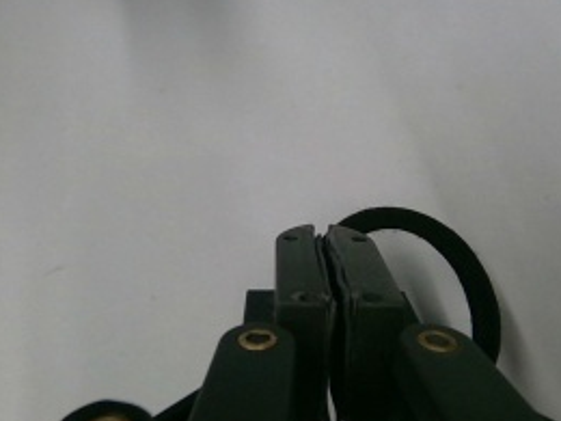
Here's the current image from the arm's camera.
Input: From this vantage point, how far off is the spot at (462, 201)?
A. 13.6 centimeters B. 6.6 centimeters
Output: A
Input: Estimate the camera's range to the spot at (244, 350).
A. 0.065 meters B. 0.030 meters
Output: A
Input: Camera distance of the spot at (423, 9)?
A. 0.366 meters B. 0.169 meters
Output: B
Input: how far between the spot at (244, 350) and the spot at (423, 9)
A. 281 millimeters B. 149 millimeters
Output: B
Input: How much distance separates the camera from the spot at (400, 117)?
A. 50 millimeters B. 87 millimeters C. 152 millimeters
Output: C
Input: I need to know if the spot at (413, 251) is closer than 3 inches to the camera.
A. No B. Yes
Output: A
